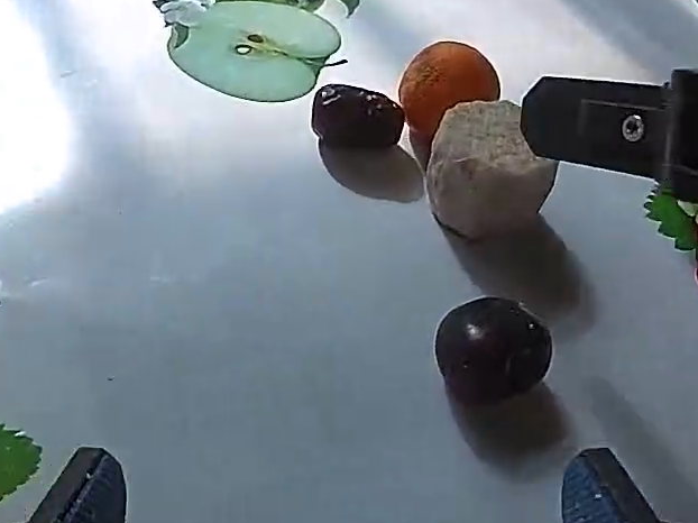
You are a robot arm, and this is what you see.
Q: If the image centre were the origin and the x-axis pointed right, would the dark plum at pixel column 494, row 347's x value be positive or negative?
A: positive
Q: If the camera turned toward the dark plum and badly overshot, from which edge of the view would the dark plum leave, left or right?
A: left
